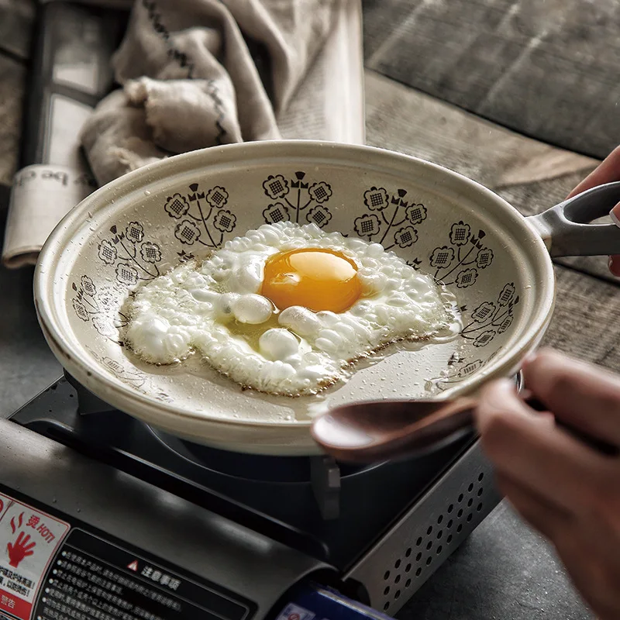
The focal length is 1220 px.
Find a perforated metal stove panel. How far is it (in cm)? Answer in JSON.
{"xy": [428, 532], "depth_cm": 46.5}
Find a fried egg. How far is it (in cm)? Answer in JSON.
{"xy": [287, 308], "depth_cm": 50.5}
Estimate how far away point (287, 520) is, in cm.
44.6
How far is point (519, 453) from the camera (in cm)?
36.3
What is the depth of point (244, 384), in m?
0.475
